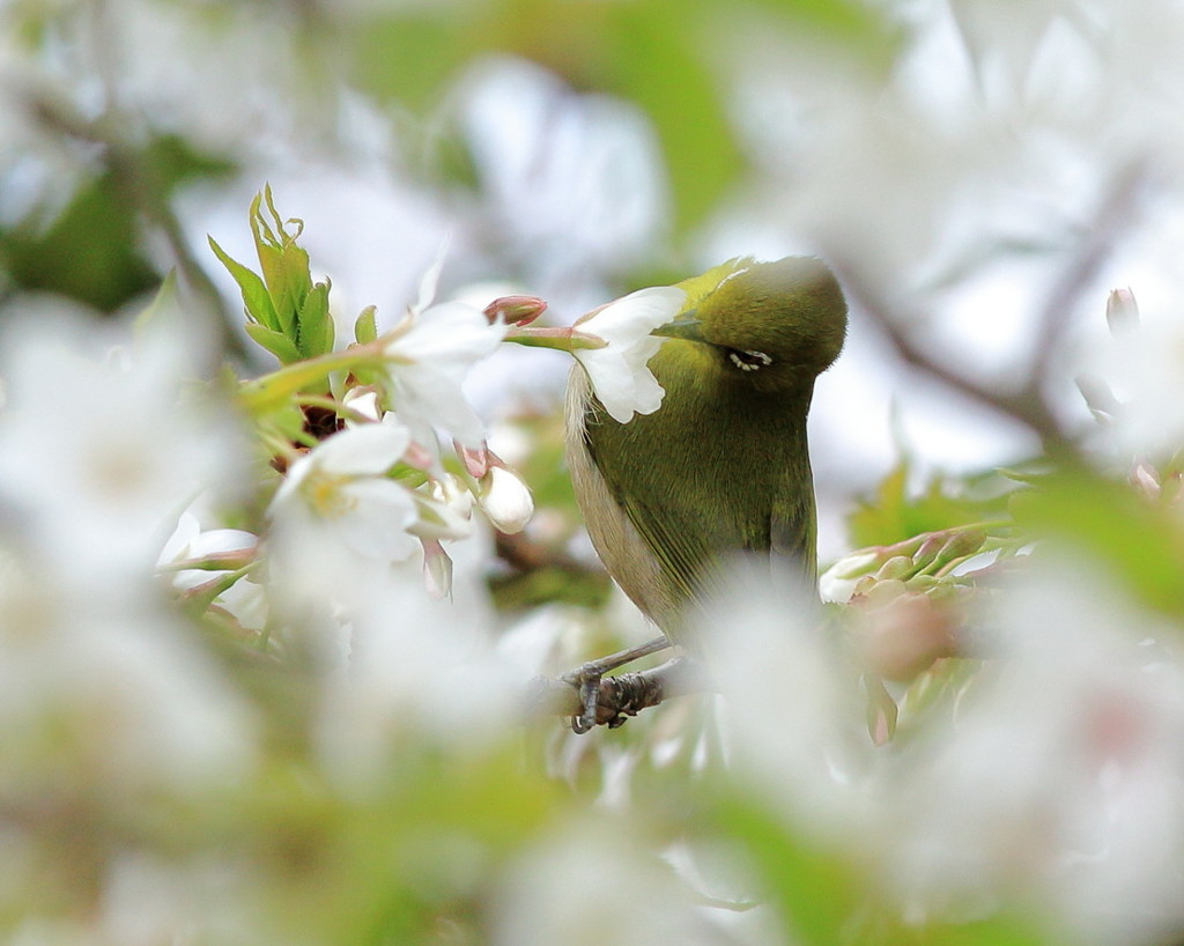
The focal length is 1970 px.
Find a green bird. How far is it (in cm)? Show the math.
Pixel: (711, 438)
Endpoints: (637, 605), (797, 257)
Size in the image = √((797 - 637)² + (605 - 257)²) = 383 px
Real size ≈ 6.8 cm
Depth = focal length × real size / size in the image = 1970 × 6.8 / 383 = 35.0 cm
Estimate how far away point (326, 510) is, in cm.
19.3
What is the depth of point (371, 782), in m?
0.169
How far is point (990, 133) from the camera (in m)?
0.183
